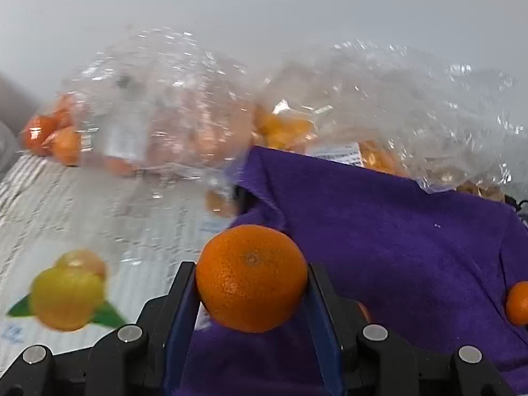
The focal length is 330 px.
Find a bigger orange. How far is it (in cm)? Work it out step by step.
Location: (251, 271)
Edge pixels: (199, 258), (301, 297)
Size in the image = √((301 - 199)² + (297 - 258)²) = 109 px
True size ≈ 3.7 cm
Depth = focal length · true size / size in the image = 330 · 3.7 / 109 = 11.2 cm
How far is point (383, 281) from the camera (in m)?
0.237
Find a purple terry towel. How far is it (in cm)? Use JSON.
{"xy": [432, 264], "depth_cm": 26.0}
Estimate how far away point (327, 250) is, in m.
0.255
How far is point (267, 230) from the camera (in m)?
0.118
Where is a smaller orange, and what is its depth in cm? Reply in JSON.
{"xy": [520, 307], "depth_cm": 19.9}
